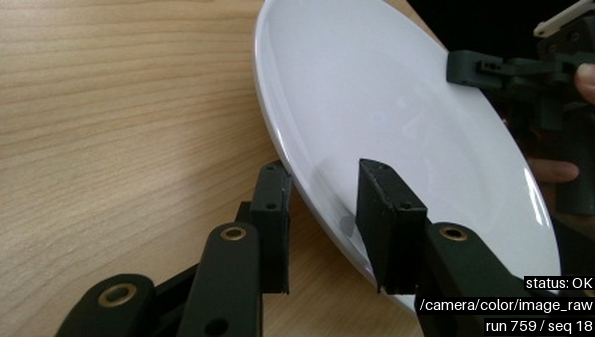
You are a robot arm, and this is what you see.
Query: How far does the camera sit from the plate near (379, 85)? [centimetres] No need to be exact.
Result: 20
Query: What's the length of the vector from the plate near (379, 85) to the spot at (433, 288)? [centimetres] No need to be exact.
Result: 16
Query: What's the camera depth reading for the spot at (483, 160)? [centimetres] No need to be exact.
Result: 22
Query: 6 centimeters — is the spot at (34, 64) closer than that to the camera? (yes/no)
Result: no
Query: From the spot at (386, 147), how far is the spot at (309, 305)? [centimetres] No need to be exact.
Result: 10
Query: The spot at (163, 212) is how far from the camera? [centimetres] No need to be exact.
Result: 11
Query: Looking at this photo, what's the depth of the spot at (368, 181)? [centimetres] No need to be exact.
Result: 9
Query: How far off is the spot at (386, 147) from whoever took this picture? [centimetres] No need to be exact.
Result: 18
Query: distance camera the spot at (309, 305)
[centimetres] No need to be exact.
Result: 13
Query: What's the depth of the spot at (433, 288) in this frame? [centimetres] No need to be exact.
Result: 7
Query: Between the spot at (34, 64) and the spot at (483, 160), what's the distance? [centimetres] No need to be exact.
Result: 26
